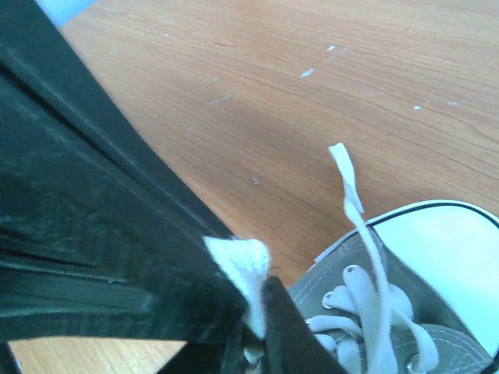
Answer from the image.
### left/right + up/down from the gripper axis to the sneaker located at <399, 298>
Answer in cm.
right by 6.2, down by 2.6

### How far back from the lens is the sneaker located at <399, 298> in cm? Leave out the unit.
12.8

